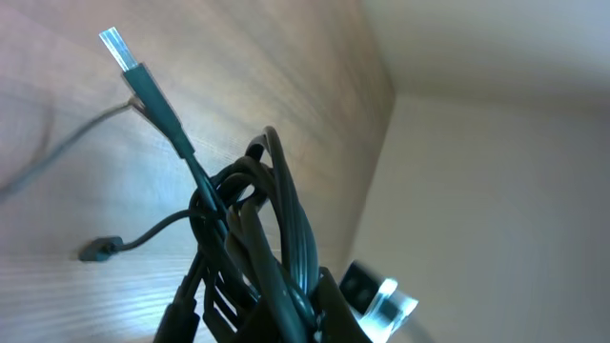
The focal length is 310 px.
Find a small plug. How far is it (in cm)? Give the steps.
Location: (100, 249)
Endpoints: (100, 237), (100, 261)
Size in the image = 261 - 237 = 24 px
True size ≈ 2.3 cm
Depth = focal length × true size / size in the image = 310 × 2.3 / 24 = 29.7 cm
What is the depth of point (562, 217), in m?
0.76
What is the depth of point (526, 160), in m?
0.82
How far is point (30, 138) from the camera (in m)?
0.22
